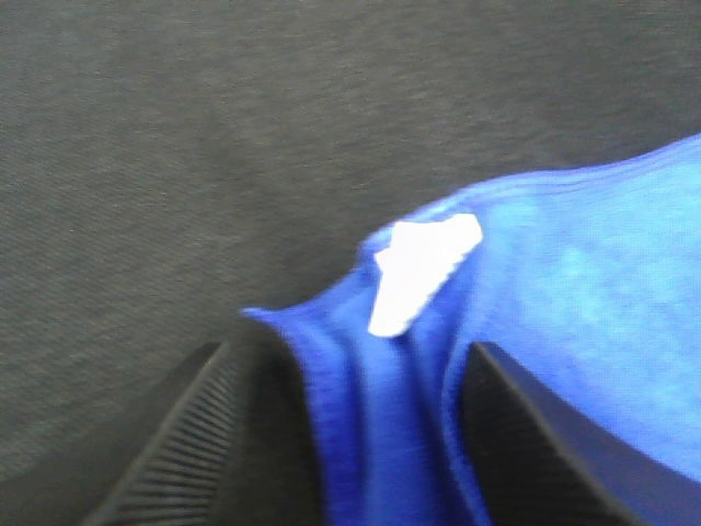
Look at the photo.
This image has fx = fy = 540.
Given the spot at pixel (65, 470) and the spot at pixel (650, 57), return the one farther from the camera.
the spot at pixel (650, 57)
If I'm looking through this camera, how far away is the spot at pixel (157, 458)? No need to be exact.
8 centimetres
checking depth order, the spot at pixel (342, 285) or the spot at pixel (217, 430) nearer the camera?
the spot at pixel (217, 430)
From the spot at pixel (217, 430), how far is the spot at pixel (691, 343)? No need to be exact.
12 centimetres
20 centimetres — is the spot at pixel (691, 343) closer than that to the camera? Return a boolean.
true
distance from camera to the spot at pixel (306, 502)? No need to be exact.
14 centimetres
